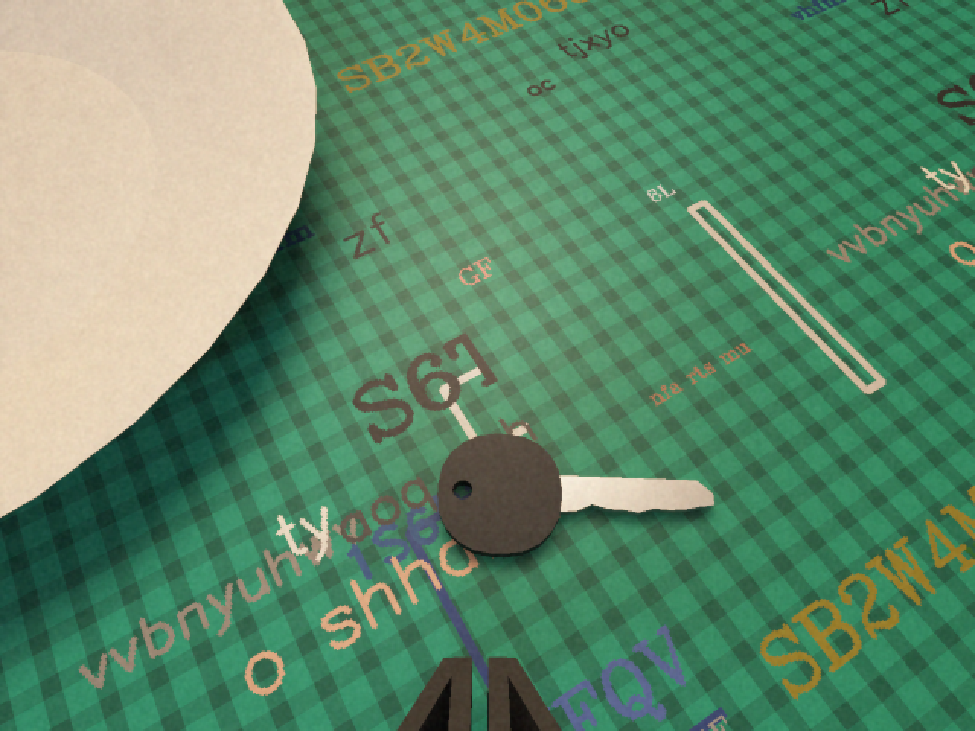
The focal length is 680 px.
Q: Left or right of the claw is the key?
A: Right
Q: How far is it, along the gripper's heading, from the fingertips to the key? Measure in millimetres.
A: 28 mm
Q: How far are the fingers' ends from point column 465, row 306? Measure in millimetres.
A: 83 mm
Q: Should the end effector go left or right so it's aligned with point column 680, row 303?
A: Right
Q: how far is point column 579, row 38 in front of gripper along the direction its pointing
Measure in millimetres.
A: 132 mm
Q: Which way is point column 579, row 38, left or right of the gripper jaws?
A: Right
Q: How far forward is point column 680, row 303, measured from the fingertips along where the gripper points? Measure in millimetres.
A: 64 mm
